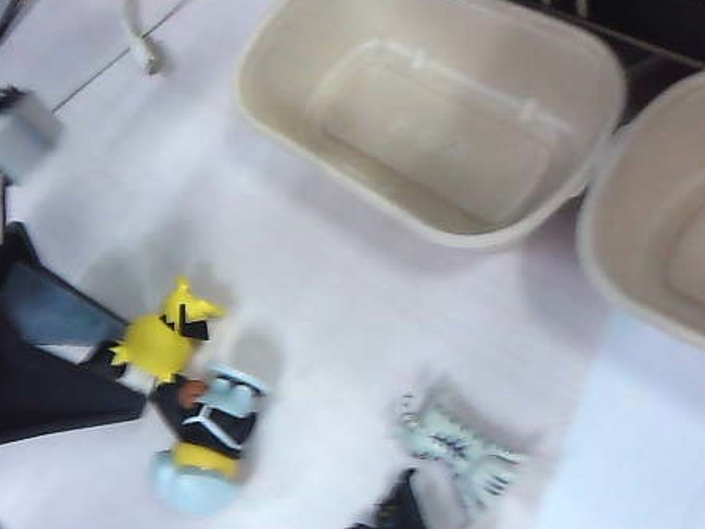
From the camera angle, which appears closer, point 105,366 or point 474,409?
point 474,409

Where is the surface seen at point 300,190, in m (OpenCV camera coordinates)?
(-0.028, -0.040, 0.389)

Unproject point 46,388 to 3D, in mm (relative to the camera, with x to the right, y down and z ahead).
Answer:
(-119, 48, 277)

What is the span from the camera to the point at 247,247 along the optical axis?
38.5cm

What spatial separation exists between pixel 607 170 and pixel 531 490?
0.433ft

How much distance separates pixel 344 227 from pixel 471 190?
6.6 centimetres

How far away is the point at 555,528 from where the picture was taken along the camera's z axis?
0.287m

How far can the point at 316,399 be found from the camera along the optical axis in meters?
0.339

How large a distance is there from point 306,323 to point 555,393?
12.2 cm

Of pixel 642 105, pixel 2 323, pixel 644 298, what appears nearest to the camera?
pixel 2 323

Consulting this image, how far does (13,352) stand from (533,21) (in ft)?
0.843

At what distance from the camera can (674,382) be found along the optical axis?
296 millimetres

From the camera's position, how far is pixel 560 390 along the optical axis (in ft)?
1.009

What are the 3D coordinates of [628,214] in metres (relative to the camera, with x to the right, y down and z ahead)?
(0.112, -0.020, 0.299)

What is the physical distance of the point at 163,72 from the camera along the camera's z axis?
45.6cm

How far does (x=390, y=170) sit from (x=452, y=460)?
5.98 inches

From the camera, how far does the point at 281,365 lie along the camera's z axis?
35.2cm

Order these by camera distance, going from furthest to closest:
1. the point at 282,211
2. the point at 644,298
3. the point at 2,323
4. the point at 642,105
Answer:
1. the point at 282,211
2. the point at 642,105
3. the point at 644,298
4. the point at 2,323

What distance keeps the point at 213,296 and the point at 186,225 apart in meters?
0.050

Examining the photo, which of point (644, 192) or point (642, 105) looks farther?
point (642, 105)

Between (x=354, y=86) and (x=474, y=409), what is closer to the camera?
(x=474, y=409)

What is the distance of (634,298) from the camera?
0.271 m

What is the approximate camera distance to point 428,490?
30.8 centimetres
